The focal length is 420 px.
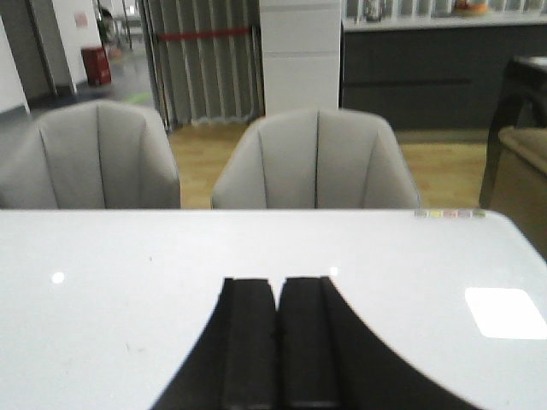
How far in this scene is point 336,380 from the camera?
0.082m

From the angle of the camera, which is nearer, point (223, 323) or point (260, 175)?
point (223, 323)

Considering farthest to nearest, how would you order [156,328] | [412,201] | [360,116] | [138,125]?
[138,125], [360,116], [412,201], [156,328]

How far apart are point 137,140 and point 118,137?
0.201ft

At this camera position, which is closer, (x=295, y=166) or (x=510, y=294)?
(x=510, y=294)

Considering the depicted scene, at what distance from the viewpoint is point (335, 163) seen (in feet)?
3.338

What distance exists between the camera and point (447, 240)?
2.541ft

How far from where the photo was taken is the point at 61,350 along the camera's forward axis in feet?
1.899

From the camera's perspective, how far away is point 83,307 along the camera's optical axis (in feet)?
2.150

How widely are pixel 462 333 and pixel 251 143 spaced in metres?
0.629

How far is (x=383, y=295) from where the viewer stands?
64.8 cm

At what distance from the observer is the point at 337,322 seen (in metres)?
0.094

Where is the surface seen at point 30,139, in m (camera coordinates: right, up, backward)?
(-0.650, 0.150, -1.148)

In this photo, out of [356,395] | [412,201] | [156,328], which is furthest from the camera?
[412,201]

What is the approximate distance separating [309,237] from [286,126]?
1.126 ft

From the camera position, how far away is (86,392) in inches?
20.30

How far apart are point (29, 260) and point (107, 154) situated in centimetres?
48.1

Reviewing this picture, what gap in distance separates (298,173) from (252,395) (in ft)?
3.194

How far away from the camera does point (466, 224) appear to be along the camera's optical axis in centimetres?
82.4

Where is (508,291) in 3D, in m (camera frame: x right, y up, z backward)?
(0.362, -0.147, -0.645)

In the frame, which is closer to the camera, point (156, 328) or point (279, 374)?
point (279, 374)

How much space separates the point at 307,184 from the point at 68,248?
21.60 inches

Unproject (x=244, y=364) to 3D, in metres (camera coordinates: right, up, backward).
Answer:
(-0.005, -0.033, -0.083)
